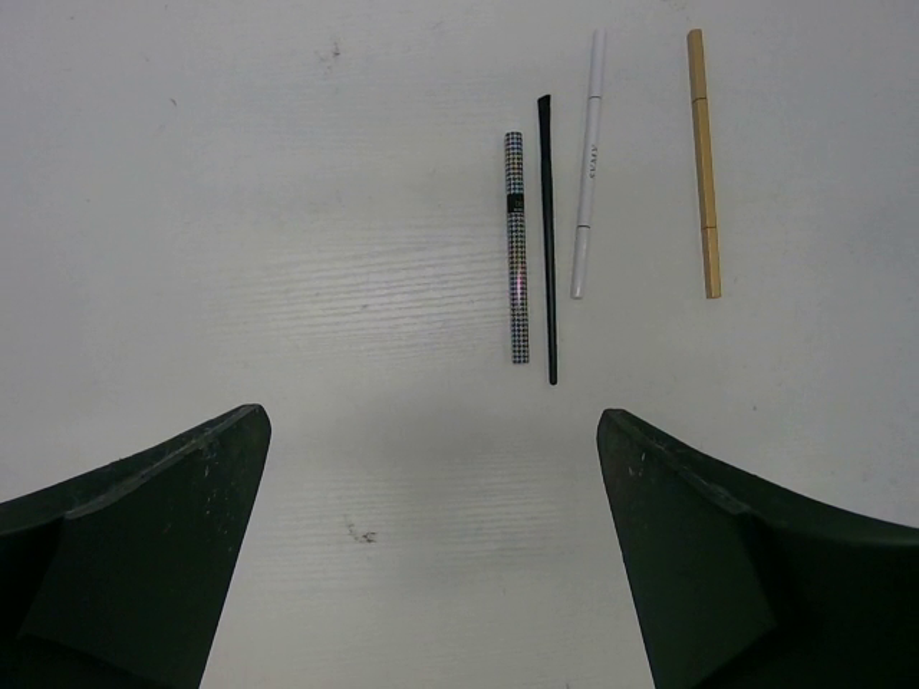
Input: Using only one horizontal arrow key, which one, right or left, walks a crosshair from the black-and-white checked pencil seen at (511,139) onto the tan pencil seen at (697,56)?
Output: right
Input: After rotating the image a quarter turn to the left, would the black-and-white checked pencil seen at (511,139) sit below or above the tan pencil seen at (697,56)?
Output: below
